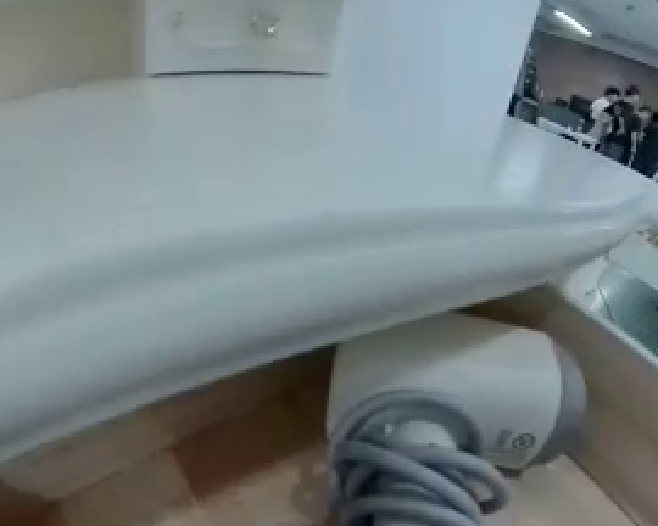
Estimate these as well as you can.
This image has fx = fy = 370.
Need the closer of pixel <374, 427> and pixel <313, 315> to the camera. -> pixel <313, 315>
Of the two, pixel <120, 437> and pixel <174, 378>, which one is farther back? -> pixel <120, 437>
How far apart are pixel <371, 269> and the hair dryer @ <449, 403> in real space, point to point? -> 3.1 inches
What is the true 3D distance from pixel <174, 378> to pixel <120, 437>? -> 4.6 inches
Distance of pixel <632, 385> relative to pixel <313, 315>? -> 7.3 inches
